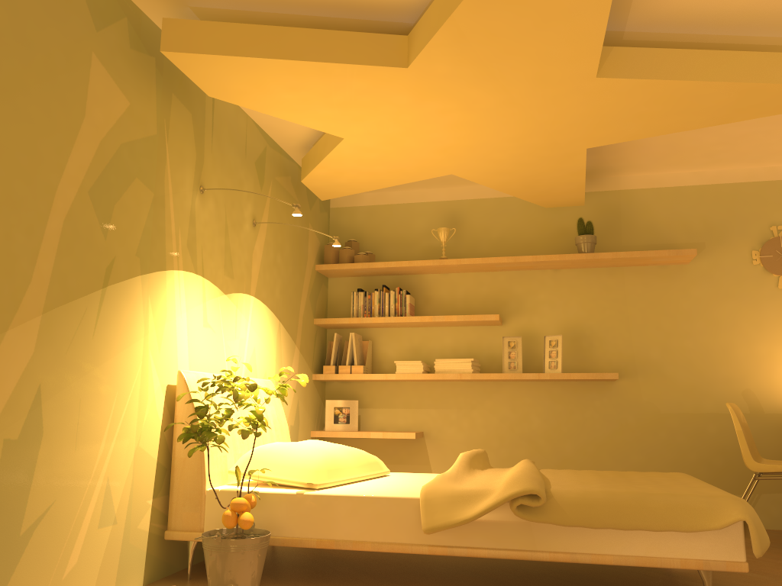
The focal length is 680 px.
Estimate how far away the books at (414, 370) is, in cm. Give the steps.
Edge pixels: (396, 369), (429, 369)
Real size ≈ 24.0 cm
Size in pixels = 429 - 396 = 33 px
Distance from the camera = focal length * real size / size in pixels = 680 * 24.0 / 33 = 494.5 cm
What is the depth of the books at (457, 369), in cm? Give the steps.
Edge pixels: (434, 369), (480, 369)
Real size ≈ 31.9 cm
Size in pixels = 480 - 434 = 46 px
Distance from the camera = focal length * real size / size in pixels = 680 * 31.9 / 46 = 471.6 cm
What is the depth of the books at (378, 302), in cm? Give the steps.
Edge pixels: (377, 288), (377, 317)
Real size ≈ 20.7 cm
Size in pixels = 317 - 288 = 29 px
Distance from the camera = focal length * real size / size in pixels = 680 * 20.7 / 29 = 485.4 cm
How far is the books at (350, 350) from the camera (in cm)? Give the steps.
Edge pixels: (353, 332), (348, 373)
Real size ≈ 29.6 cm
Size in pixels = sqrt((353 - 348)^2 + (373 - 332)^2) = 41 px
Distance from the camera = focal length * real size / size in pixels = 680 * 29.6 / 41 = 490.9 cm
